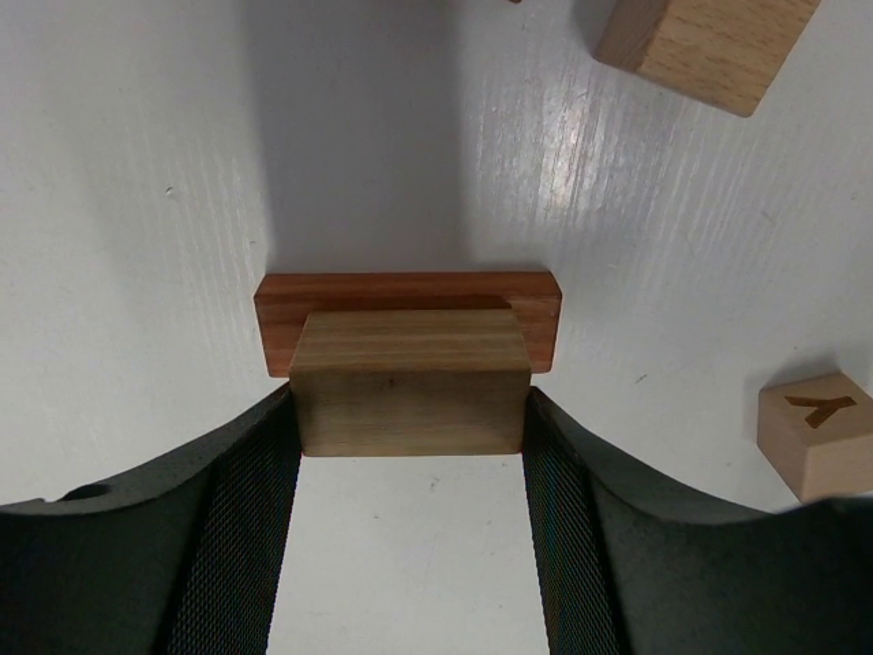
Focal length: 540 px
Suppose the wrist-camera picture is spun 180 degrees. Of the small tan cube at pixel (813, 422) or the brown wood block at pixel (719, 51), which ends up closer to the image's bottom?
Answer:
The brown wood block.
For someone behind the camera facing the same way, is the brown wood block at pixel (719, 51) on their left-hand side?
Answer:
No.
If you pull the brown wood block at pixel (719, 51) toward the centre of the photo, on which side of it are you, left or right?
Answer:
Left.
